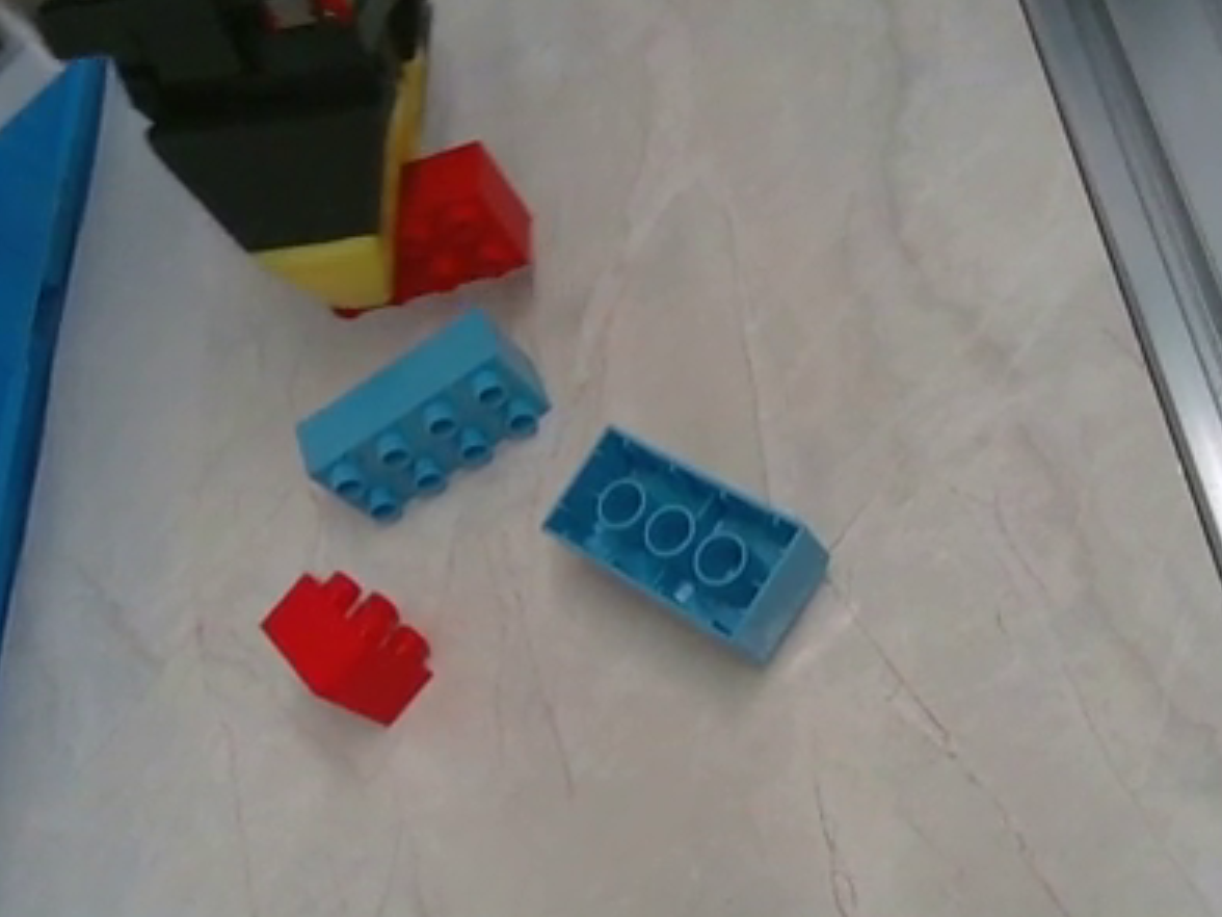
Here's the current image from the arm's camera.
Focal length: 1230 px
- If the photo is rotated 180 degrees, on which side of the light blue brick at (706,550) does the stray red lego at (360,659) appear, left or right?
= right
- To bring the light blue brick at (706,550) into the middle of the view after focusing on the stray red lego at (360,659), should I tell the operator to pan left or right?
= right
